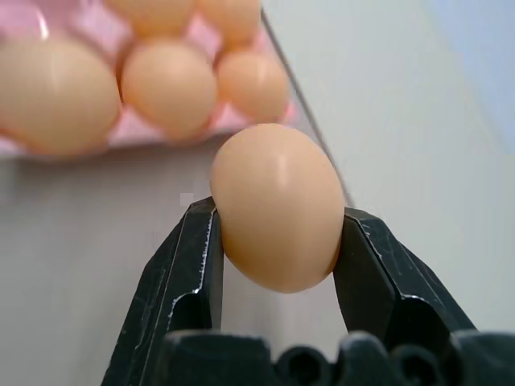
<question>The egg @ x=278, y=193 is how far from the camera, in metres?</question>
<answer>0.080 m</answer>
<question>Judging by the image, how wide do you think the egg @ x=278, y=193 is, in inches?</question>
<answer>1.4 in</answer>
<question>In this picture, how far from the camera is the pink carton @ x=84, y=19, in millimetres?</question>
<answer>116 mm</answer>
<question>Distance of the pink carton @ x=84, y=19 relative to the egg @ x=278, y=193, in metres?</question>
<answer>0.101 m</answer>
